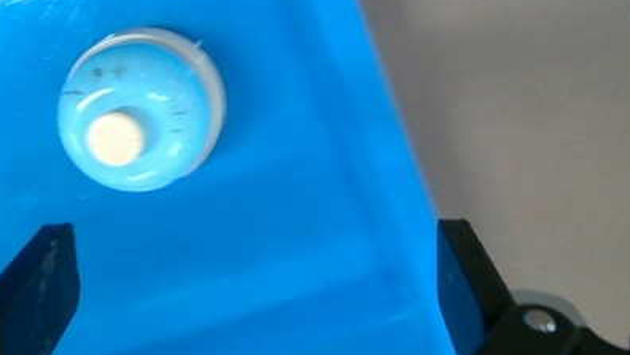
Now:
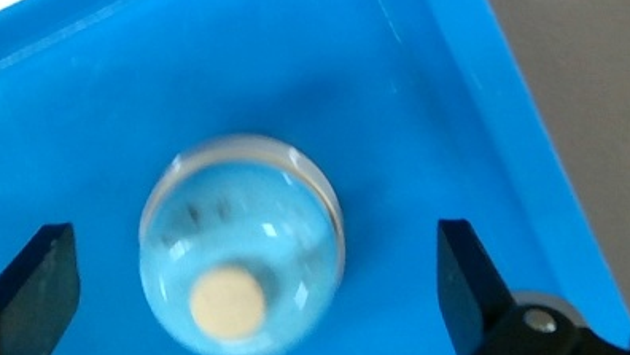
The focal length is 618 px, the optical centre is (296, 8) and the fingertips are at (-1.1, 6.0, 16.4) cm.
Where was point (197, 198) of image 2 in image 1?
[102, 63]
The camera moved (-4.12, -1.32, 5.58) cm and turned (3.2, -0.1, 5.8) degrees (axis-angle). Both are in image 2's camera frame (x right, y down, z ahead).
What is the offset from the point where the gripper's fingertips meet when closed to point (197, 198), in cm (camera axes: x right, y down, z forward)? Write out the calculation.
Same point in image 1: (102, 63)
Lens distortion: small
With the camera's turn undone = (102, 63) rotated by (-3.2, 0.1, -5.8) degrees = (110, 117)
Disparity in x = 110 - 197 = -87 px
Pixels from centre = 110 - 296 = -186 px
Depth = (focal length × move right - pixels from centre × move ahead) / disparity = (618 × (-4.12) - (-186) × 5.58) / (-87) = (-2546.16 - (-1037.88)) / (-87) = -1508.28 / (-87) = 17.3 cm
Right of the camera = (x - centre x) × depth / focal length = (197 - 296) × 17.3 / 618 = -2.8 cm
Down from the camera = (y - centre y) × depth / focal length = (198 - 8) × 17.3 / 618 = 5.3 cm
From the fingertips = (right, down, depth) - fingertips = (-2.8, 5.3, 17.3) - (-1.1, 6.0, 16.4) = (-1.7, -0.7, 0.9) cm
Would closing now pinch that exact spot? maybe
